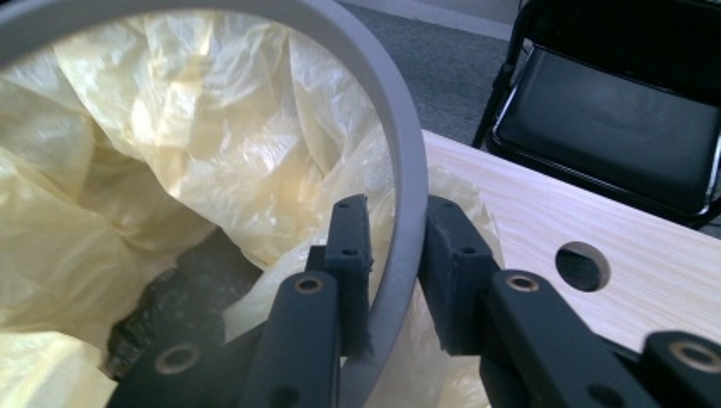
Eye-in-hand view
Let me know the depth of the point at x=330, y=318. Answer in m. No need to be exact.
0.06
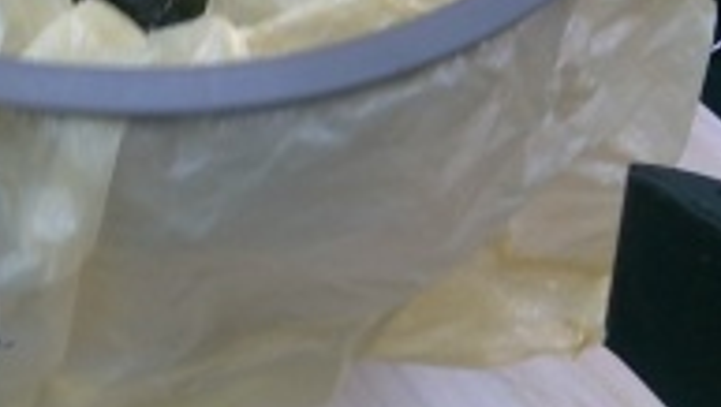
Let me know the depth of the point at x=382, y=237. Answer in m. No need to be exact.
0.15
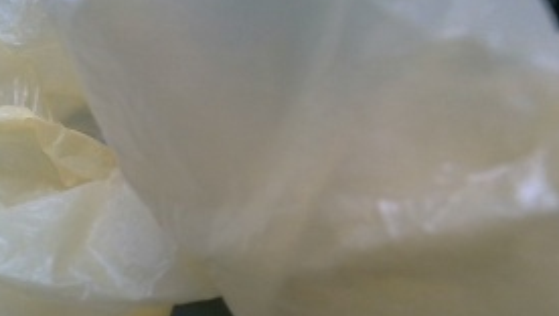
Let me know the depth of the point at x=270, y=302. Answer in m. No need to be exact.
0.07
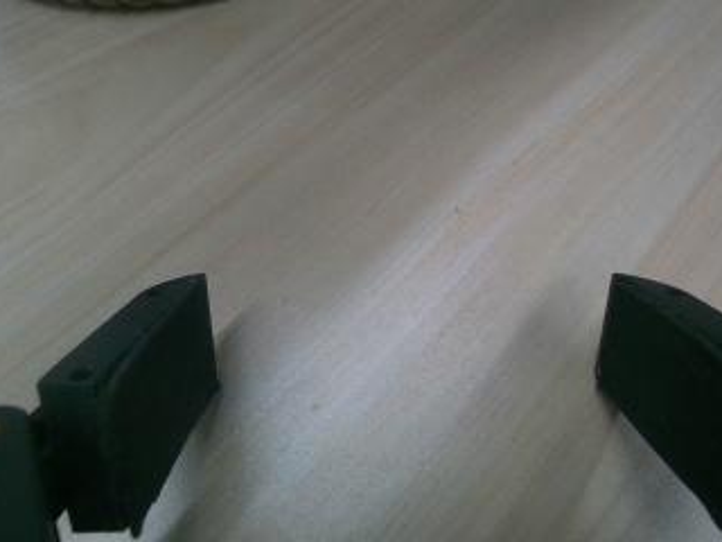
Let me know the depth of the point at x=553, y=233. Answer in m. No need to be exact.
0.12
